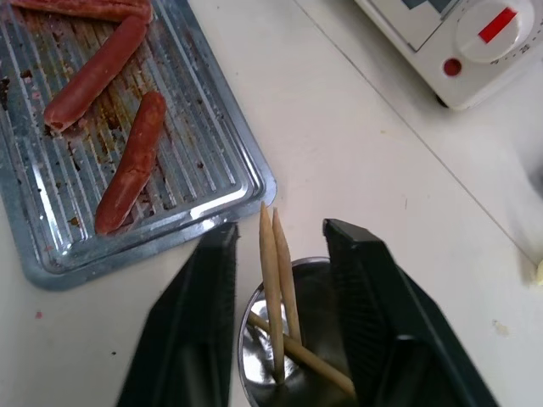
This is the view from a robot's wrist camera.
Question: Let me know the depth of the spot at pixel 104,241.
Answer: about 0.186 m

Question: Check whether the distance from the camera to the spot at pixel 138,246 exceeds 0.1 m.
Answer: yes

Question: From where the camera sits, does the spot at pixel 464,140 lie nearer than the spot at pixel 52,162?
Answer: no

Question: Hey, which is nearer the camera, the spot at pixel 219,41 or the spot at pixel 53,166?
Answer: the spot at pixel 53,166

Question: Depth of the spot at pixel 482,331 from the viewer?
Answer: about 0.230 m

